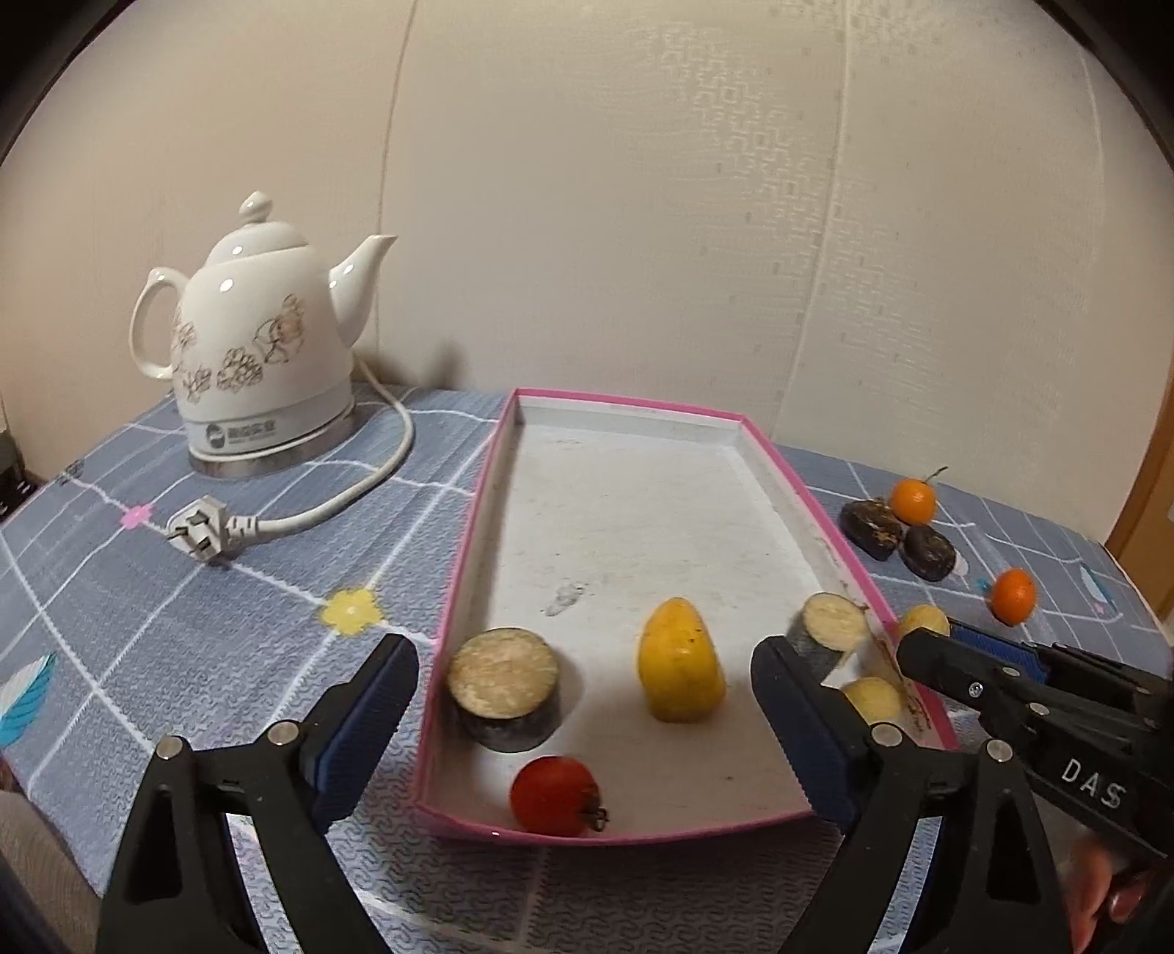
- width check, the yellow mango-like wedge @ (679, 667) vs 1 cm: is it wider
True or false?
= True.
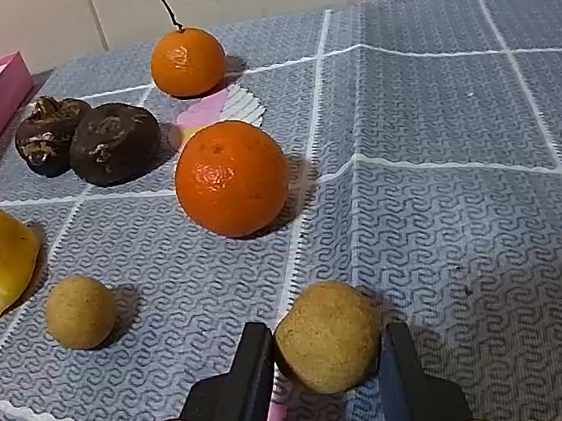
- width check, the small tan round fruit @ (328, 331) vs 1 cm: is it wider
True or false?
= True.
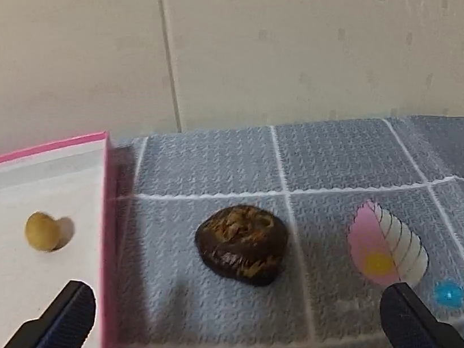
- width check, the dark brown wrinkled fruit @ (241, 241) vs 10 cm: is it wider
True or false?
= False.
